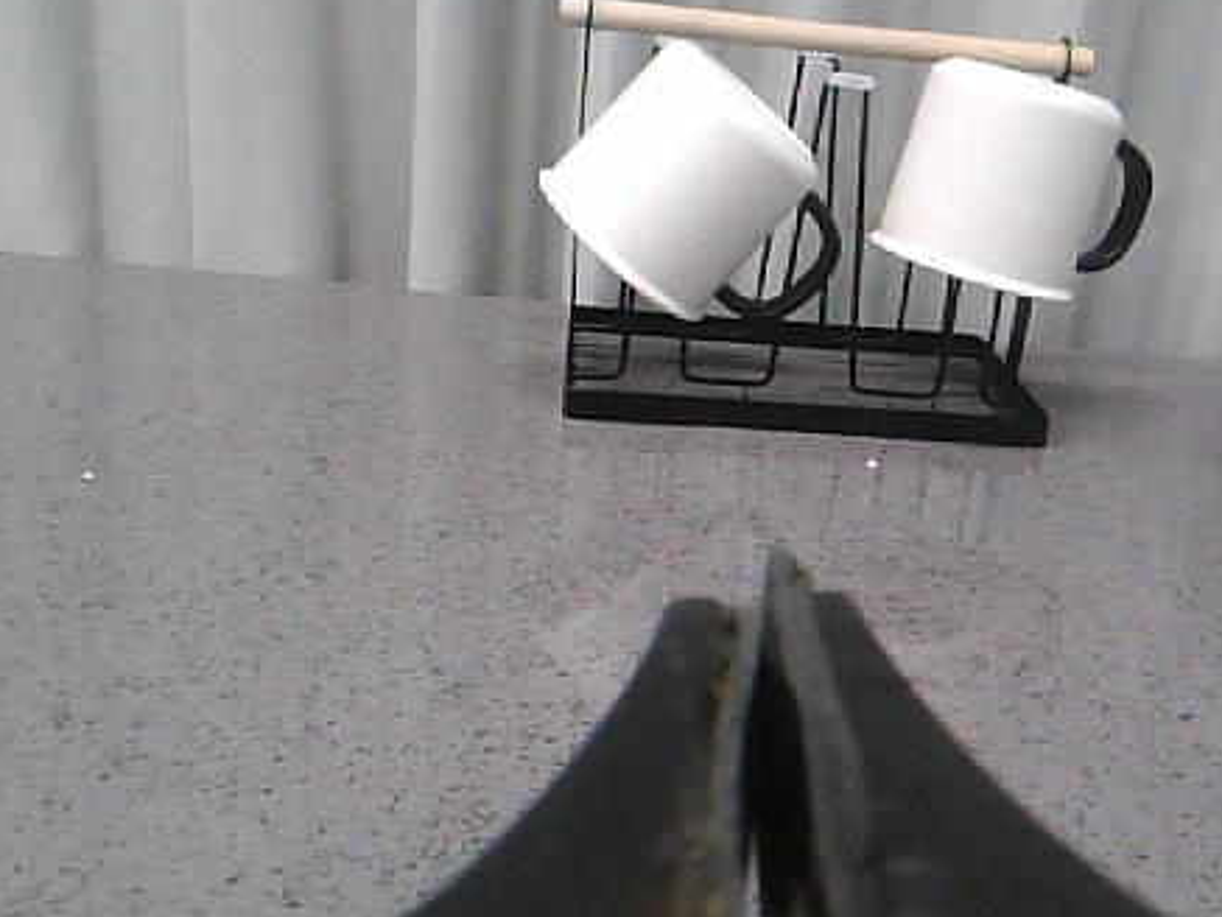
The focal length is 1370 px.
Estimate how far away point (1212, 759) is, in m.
0.413
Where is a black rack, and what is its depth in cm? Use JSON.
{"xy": [829, 373], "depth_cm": 71.0}
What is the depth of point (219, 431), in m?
0.566
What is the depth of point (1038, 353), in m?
0.787
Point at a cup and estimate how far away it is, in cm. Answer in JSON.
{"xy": [1010, 152], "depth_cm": 56.4}
